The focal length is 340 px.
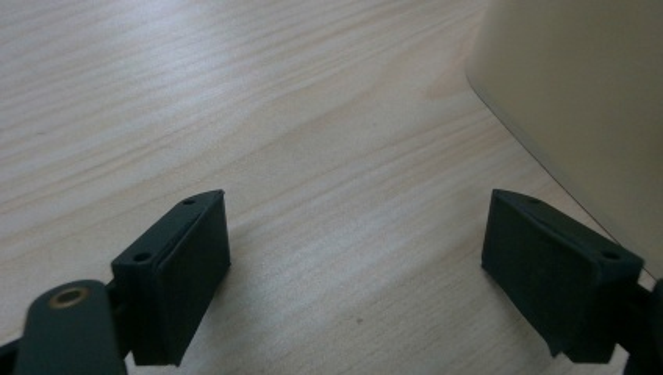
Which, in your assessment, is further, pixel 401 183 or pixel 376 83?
pixel 376 83

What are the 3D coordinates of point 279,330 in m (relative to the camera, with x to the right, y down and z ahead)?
(-0.014, 0.039, 0.093)

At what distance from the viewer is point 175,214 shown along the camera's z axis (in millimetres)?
75

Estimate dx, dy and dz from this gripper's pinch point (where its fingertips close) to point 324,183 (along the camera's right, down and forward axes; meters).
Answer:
(-0.012, -0.009, 0.003)

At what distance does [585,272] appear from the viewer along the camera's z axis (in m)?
0.06

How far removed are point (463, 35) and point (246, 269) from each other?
0.14 meters

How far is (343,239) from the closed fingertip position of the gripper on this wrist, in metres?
0.01

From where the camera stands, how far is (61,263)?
0.332 feet

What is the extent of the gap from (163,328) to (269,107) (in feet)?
0.30

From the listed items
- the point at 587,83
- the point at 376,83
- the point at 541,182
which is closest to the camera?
the point at 587,83

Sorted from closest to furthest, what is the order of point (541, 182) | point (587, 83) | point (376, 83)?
point (587, 83) → point (541, 182) → point (376, 83)

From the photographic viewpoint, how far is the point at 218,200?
83 mm

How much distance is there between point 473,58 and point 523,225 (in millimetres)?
87

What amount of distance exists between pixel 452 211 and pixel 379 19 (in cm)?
10.2

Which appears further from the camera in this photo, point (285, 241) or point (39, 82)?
point (39, 82)

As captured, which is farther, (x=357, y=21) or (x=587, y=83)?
(x=357, y=21)

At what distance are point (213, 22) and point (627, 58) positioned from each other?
15.5cm

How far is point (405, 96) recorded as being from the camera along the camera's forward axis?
13.7 centimetres

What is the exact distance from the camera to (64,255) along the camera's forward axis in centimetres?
10.3

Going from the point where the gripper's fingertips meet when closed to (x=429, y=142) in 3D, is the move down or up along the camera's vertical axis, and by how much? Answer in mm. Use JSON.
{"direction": "up", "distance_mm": 24}

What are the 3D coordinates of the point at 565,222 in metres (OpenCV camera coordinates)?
(0.050, 0.007, 0.072)

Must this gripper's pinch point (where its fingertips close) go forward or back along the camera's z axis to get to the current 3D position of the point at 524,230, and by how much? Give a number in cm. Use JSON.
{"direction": "back", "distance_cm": 3.8}

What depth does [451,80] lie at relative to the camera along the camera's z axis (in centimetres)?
14.1

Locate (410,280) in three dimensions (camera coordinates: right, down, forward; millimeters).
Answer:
(23, 28, 101)

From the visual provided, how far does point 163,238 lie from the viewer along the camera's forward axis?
0.217 feet

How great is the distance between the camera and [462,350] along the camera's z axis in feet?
0.30

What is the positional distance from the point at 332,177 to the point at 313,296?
0.04 meters
